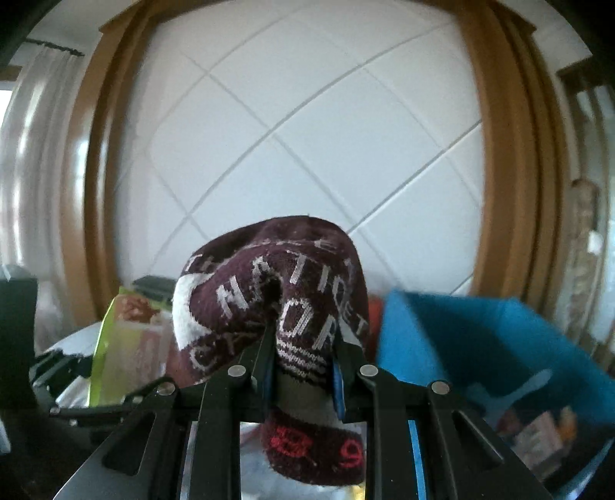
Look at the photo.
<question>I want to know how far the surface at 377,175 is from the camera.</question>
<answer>69.3 cm</answer>
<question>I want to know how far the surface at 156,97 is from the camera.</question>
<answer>69.0 cm</answer>
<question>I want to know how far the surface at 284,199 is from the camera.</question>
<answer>74.2 cm</answer>
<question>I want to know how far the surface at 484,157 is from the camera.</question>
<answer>57.1 cm</answer>
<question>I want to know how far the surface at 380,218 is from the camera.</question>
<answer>72.0 cm</answer>
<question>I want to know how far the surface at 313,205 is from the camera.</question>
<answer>73.6 cm</answer>
